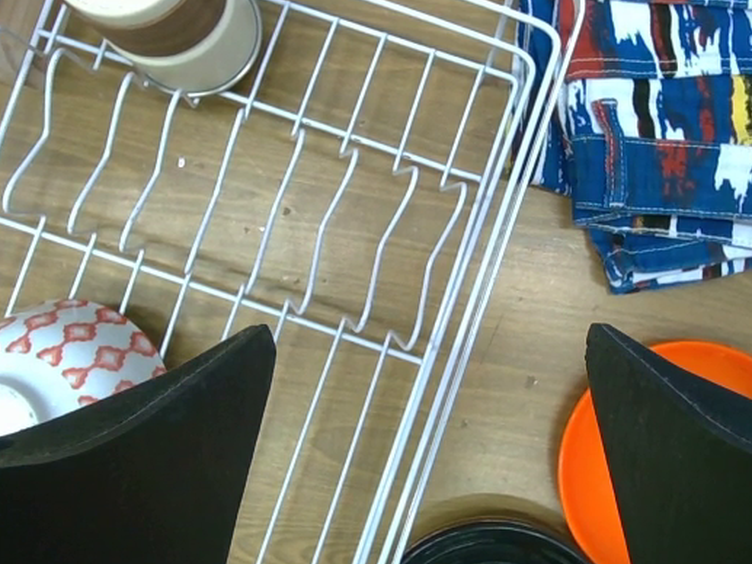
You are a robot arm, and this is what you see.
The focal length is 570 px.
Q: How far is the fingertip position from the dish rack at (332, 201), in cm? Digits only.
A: 21.5
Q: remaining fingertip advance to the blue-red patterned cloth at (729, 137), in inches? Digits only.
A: 6.6
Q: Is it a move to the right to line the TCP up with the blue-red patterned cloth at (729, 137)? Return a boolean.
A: True
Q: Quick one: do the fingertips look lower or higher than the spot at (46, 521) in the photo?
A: Higher
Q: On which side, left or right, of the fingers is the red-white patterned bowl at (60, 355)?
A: left
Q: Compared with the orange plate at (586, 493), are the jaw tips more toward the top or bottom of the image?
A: Top
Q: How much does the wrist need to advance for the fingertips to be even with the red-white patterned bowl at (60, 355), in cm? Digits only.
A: 6.5
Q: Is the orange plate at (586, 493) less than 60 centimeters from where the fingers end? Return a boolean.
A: True
